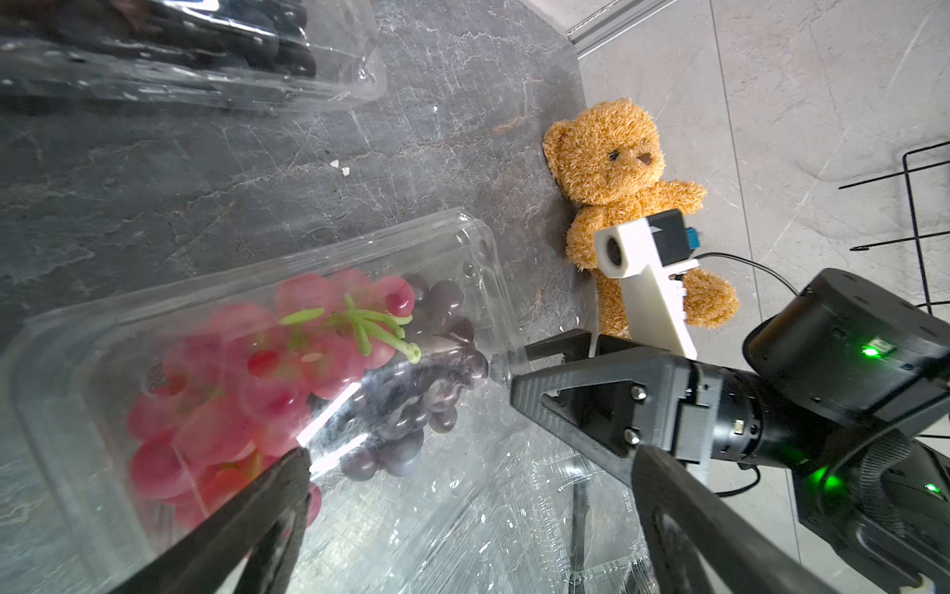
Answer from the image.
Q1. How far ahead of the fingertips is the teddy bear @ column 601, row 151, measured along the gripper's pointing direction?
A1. 13.1in

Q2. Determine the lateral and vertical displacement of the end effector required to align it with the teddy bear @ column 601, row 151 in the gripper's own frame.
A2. right by 5.7in, up by 1.7in

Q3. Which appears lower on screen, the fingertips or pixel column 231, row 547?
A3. pixel column 231, row 547

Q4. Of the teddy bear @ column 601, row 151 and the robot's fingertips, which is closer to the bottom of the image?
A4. the robot's fingertips

